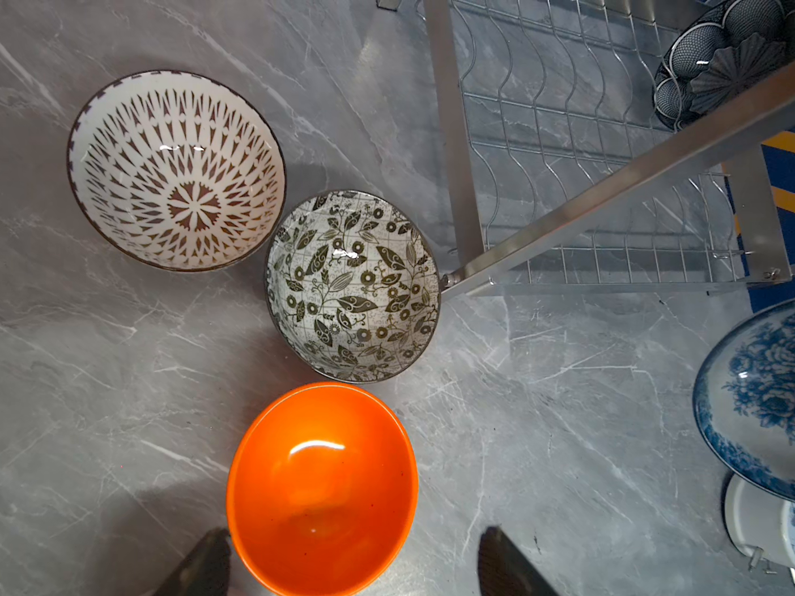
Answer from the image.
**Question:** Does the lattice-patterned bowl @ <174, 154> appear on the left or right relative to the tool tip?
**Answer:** left

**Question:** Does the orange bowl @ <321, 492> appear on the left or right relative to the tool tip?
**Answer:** left

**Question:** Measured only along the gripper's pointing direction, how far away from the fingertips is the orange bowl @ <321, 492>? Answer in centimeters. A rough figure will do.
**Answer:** about 12 centimeters

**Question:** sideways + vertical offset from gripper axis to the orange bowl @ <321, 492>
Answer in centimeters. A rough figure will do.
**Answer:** left by 2 centimeters / down by 12 centimeters

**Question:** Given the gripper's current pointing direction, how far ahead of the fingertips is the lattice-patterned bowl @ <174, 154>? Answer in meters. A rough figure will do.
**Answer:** about 0.21 meters

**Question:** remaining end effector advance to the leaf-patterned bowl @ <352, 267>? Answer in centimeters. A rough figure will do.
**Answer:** about 21 centimeters

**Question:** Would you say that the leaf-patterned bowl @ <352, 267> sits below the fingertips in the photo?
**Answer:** no

